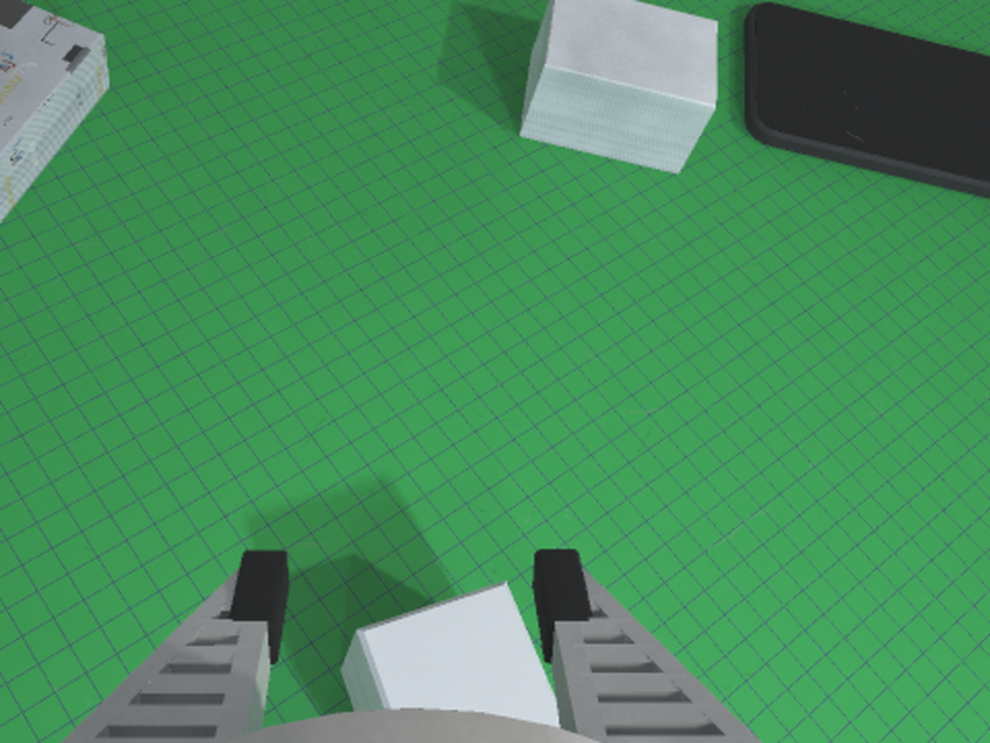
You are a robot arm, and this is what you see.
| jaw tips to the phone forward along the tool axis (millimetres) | 304 |
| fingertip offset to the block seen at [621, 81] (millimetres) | right 73 / up 12 / forward 249 |
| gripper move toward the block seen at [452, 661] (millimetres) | right 10 / down 82 / forward 69 |
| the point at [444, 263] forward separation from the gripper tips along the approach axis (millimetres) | 214 |
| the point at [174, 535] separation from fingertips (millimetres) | 161 |
